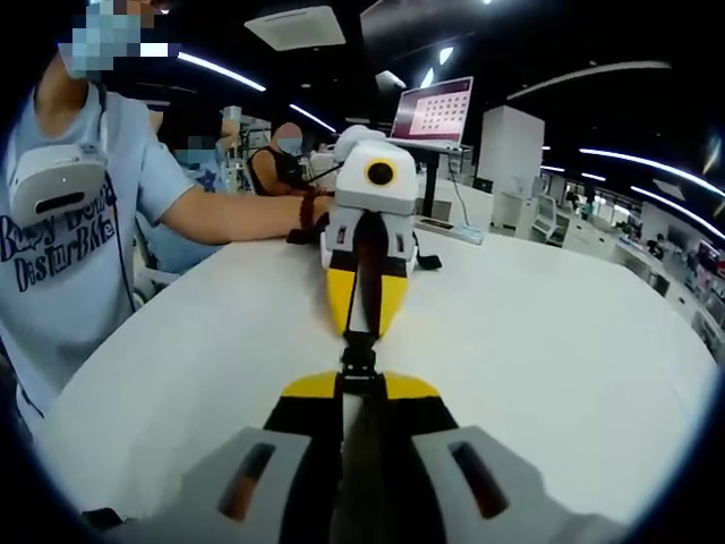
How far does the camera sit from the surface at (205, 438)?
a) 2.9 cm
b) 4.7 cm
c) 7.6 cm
c
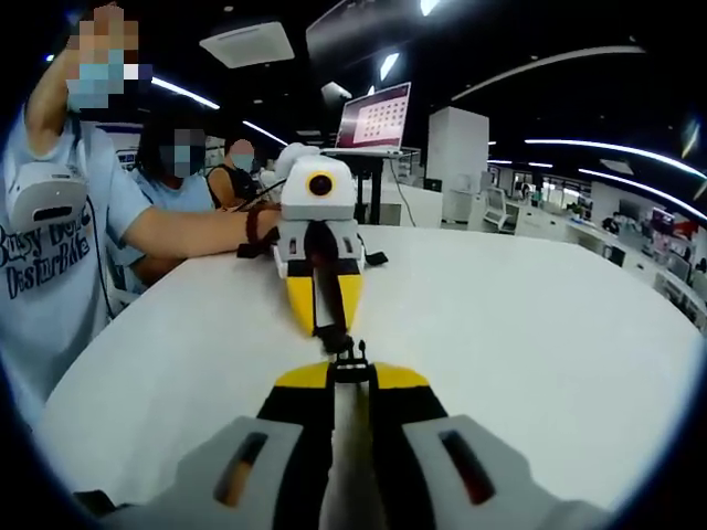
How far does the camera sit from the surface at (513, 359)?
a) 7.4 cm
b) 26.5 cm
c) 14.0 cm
c
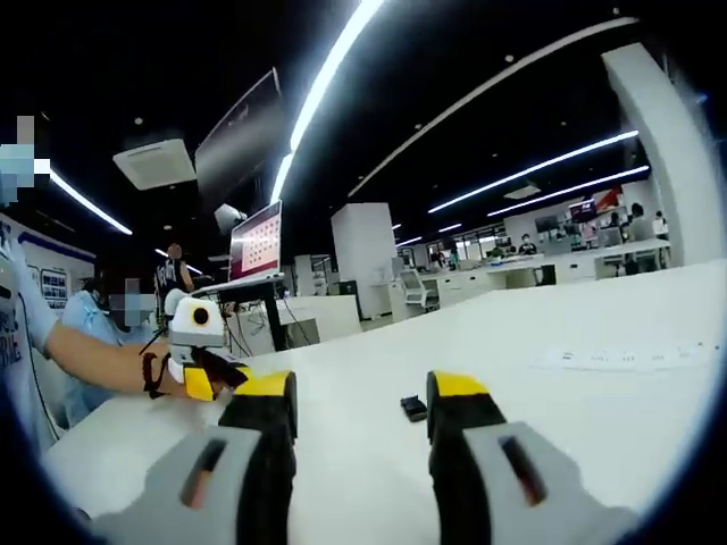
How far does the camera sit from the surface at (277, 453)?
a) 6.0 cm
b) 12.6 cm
a
